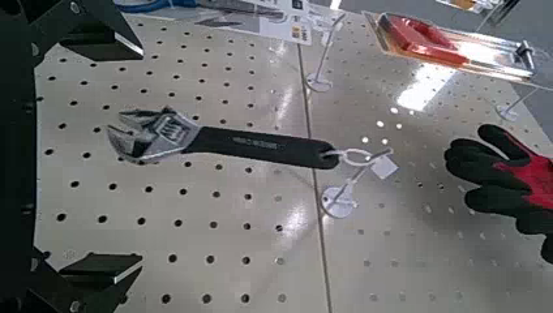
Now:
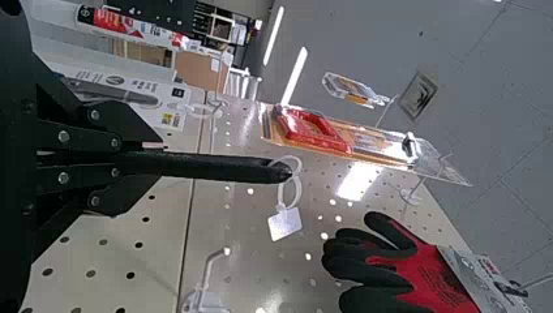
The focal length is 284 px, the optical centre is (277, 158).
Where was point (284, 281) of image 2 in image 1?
[395, 182]
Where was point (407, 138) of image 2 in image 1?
[523, 47]
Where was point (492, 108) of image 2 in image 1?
out of view
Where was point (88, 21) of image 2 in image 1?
out of view
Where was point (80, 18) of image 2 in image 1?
out of view
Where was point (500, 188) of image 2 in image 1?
out of view
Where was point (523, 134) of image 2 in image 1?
out of view
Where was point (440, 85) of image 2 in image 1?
out of view
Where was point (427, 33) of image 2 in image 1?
out of view
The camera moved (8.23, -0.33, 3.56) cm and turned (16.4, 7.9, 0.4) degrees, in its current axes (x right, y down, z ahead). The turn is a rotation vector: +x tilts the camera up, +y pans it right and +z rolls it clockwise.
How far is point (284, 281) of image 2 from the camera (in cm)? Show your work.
Same point in image 1: (395, 182)
Lens distortion: small
Without the rotation = (395, 182) rotated by (-16.4, -7.9, -0.4) degrees = (358, 264)
Parallax in x = 358 - 284 = 74 px
Pixels from centre = 358 - 277 = 81 px
Depth = (focal length · move right - pixels from centre · move ahead) / parallax = (284 · 8.23 - 81 · 3.56) / 74 = (2337.32 - 288.36) / 74 = 2048.96 / 74 = 27.7 cm
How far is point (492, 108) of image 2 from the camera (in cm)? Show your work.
Same point in image 1: out of view, so can't triangulate
Depth ≈ 126.4 cm
